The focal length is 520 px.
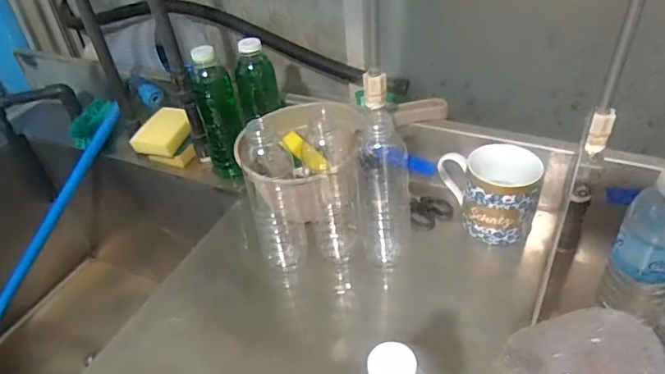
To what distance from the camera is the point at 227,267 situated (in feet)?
2.185

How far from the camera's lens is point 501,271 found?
0.665 m

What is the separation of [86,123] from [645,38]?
87.0cm

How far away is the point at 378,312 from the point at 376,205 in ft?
0.474

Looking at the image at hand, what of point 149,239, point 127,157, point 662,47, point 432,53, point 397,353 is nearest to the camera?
point 397,353

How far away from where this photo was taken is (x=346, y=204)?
65.3 cm

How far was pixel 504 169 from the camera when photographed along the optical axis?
679 mm

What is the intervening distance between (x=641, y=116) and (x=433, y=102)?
0.862ft

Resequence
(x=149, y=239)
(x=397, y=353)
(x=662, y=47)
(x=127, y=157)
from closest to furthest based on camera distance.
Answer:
(x=397, y=353) → (x=662, y=47) → (x=127, y=157) → (x=149, y=239)

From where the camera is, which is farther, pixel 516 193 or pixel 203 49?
pixel 203 49

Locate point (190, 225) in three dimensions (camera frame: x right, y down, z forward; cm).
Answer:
(-28.6, 7.9, 104.6)

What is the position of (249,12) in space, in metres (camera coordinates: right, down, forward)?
(-0.141, -0.299, 0.887)

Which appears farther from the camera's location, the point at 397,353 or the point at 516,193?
the point at 516,193

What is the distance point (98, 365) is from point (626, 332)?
528mm

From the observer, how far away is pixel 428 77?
2.544 feet

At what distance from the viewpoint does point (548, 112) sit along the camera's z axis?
2.354 ft

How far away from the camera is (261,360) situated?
617 mm

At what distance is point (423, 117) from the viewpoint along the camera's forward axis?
2.350ft

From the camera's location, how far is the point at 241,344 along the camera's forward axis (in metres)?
0.619

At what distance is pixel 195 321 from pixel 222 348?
4.8 cm

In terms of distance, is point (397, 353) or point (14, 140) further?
point (14, 140)

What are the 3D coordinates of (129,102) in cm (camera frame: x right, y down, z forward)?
(-34.2, -14.3, 87.1)

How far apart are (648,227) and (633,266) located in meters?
0.041
